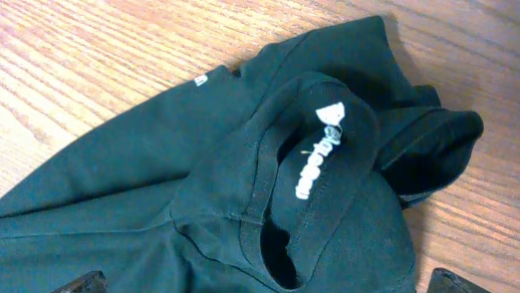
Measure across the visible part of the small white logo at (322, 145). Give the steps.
Real size ≈ 4.8 cm
Opposite edges: (311, 188), (334, 103)
Size in the image = √((334 - 311)² + (188 - 103)²) = 88 px
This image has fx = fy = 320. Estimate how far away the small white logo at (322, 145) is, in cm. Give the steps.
Distance = focal length × real size / size in the image = 320 × 4.8 / 88 = 17.5 cm
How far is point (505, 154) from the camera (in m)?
0.231
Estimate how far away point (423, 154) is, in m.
0.196
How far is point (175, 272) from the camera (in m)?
0.249
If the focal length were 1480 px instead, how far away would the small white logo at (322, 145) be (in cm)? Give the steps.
Distance = focal length × real size / size in the image = 1480 × 4.8 / 88 = 80.7 cm
